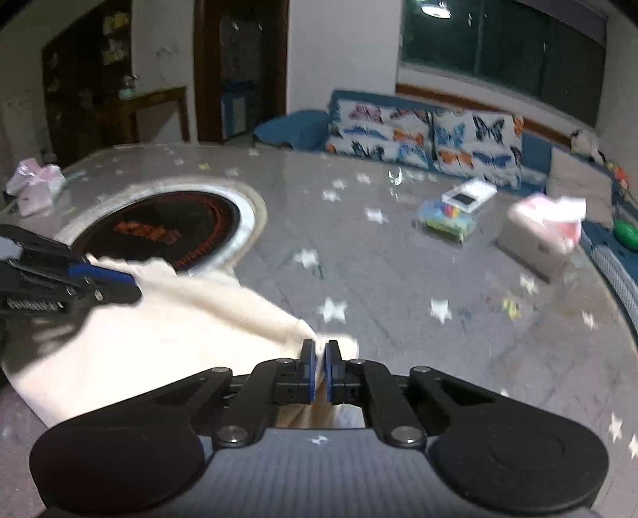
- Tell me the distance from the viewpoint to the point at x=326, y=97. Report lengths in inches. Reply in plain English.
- The point at x=326, y=97 sits 72.6 in from the camera.
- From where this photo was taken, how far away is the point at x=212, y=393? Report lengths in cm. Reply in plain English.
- The point at x=212, y=393 appears at a camera distance of 7.6 cm.
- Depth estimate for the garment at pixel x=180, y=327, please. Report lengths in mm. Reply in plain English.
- Measured from the camera, the garment at pixel x=180, y=327 is 186 mm away.
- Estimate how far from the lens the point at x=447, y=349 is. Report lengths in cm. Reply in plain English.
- The camera is separated from the point at x=447, y=349 by 19.6 cm.
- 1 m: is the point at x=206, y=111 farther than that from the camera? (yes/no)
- Yes
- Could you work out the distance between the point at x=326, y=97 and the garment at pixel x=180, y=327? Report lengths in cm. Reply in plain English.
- The real-world distance between the point at x=326, y=97 and the garment at pixel x=180, y=327 is approximately 212.0 cm.
